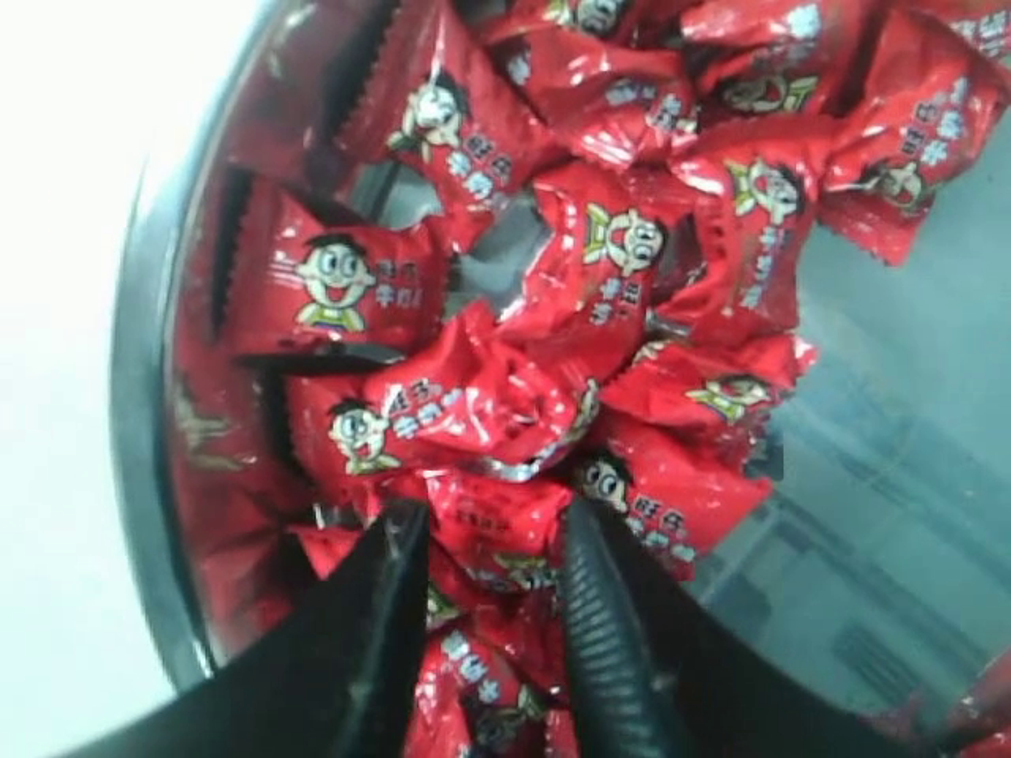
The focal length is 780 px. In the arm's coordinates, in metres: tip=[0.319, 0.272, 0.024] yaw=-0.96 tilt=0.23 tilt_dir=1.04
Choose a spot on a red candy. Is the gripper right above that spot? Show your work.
Red candy: pixel (935, 101)
Spot straight below the gripper: (503, 535)
Gap right in the picture: about 0.066 m
Gap up in the picture: about 0.071 m
Picture right, in the arm's axes = (cos(yaw), sin(yaw)) = (cos(-0.96), sin(-0.96)) = (0.574, -0.819)
Picture up, in the arm's axes = (-sin(yaw), cos(yaw)) = (0.819, 0.574)
Move = gap right * picture right + gap up * picture up = 0.066 * (0.574, -0.819) + 0.071 * (0.819, 0.574) = (0.096, -0.013) m
Target = tip + move = (0.319, 0.272) + (0.096, -0.013) = (0.415, 0.259) m
Distance to move = sqrt(0.096^2 + (-0.013)^2) = 0.097 m
Lined up (within 0.02 m)? 0.097 >= 0.02, so no
